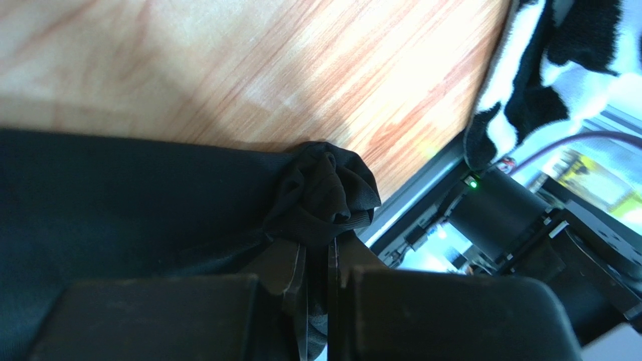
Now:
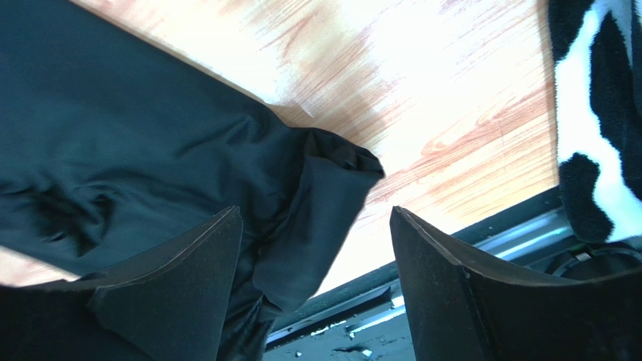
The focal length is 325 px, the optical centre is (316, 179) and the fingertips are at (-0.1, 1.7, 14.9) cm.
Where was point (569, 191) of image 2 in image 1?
[472, 134]
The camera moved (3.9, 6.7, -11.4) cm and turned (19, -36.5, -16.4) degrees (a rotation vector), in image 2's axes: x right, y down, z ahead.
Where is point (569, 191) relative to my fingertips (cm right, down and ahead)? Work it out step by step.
In image 1: (472, 134)
Lens distortion: small
Without the rotation = (472, 134) rotated by (-19, 36.5, 16.4) degrees = (950, 404)
Parallax in x = 950 - 569 = 381 px
Pixels from centre = 950 - 316 = 634 px
Depth = (focal length * move right - pixels from centre * move ahead) / parallax = (325 * 3.9 - 634 * (-11.4)) / 381 = (1267.5 - (-7227.6)) / 381 = 8495.1 / 381 = 22.3 cm
Right of the camera: about 17.6 cm
Down from the camera: about 0.9 cm
From the fingertips = (right, down, depth) - fingertips = (17.6, 0.9, 22.3) - (-0.1, 1.7, 14.9) = (17.7, -0.8, 7.4) cm
Would the fingertips close on that exact spot? no
